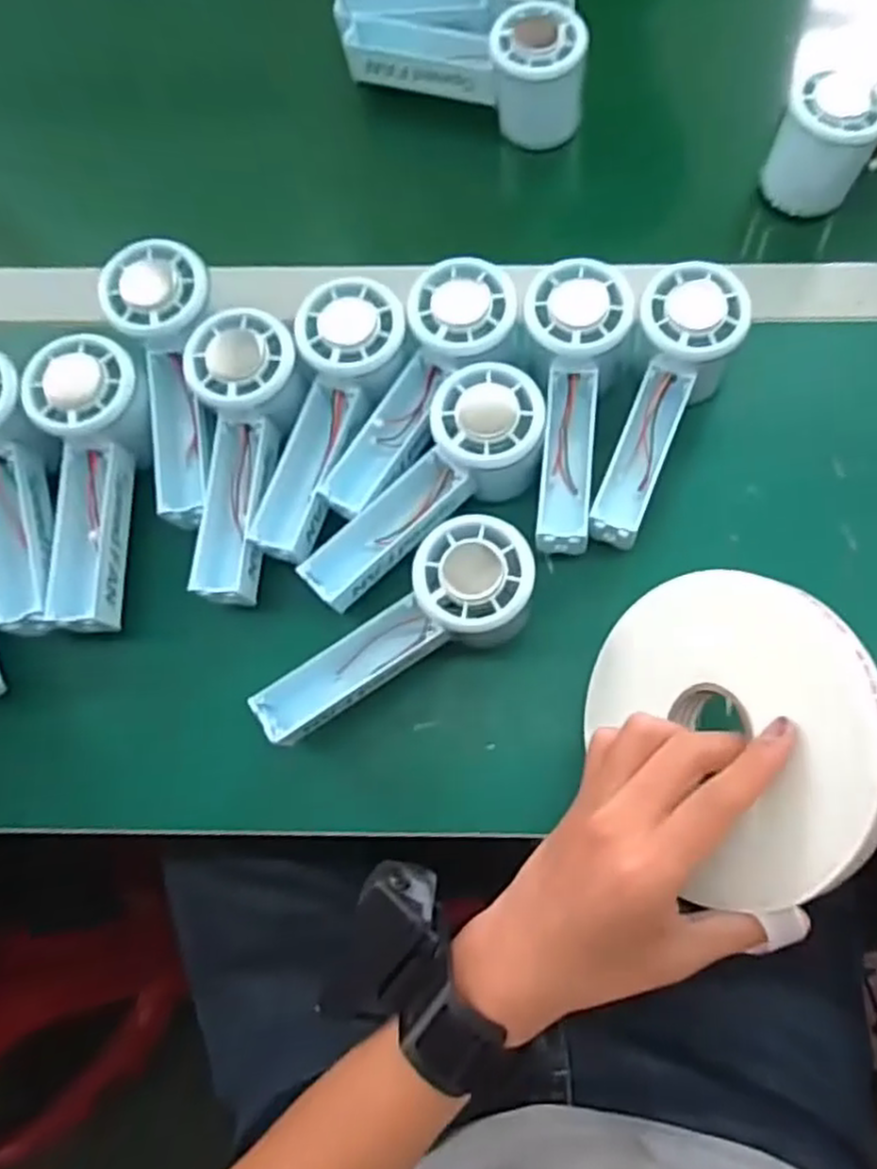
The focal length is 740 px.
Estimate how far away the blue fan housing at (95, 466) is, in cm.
39.0
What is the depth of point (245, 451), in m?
0.377
